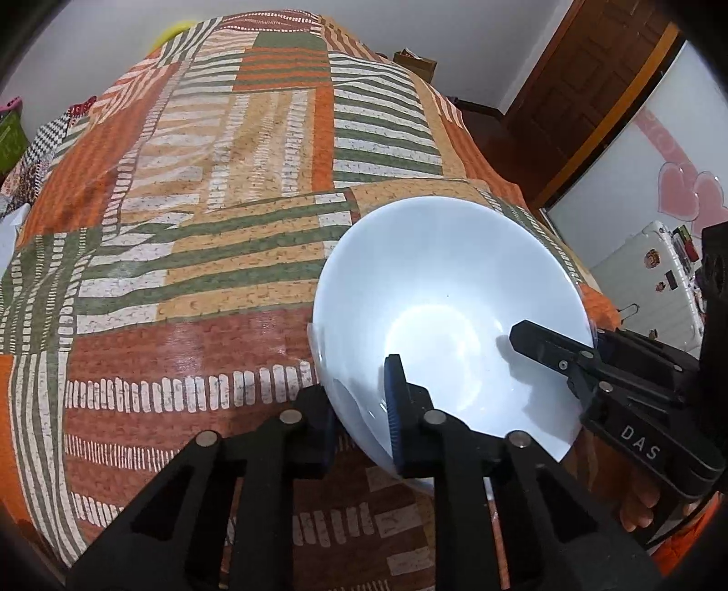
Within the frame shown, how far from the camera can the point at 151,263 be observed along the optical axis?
138 millimetres

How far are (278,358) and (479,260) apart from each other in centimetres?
12.2

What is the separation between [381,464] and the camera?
0.254 ft

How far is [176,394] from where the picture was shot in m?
0.105

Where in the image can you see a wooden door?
(587, 86)

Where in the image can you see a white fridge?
(650, 281)

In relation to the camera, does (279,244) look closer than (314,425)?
No

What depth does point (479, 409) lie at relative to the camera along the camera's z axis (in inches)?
5.30

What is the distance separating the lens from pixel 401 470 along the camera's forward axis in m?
0.064

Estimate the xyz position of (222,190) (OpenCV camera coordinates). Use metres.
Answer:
(-0.117, -0.086, 0.198)

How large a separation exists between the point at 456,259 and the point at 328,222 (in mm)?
79

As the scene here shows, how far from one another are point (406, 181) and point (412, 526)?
0.231 m

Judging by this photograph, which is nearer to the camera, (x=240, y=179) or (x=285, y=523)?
(x=285, y=523)

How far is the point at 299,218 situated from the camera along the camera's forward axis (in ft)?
0.546

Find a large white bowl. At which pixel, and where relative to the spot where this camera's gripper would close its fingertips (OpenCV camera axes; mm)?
[455, 299], offset (54, -31, 29)

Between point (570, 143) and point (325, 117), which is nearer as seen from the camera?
point (325, 117)

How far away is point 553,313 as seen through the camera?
0.449 ft

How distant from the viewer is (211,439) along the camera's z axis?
0.206 ft

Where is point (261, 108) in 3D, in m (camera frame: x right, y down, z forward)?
(-0.106, -0.190, 0.226)

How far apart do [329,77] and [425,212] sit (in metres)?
0.261
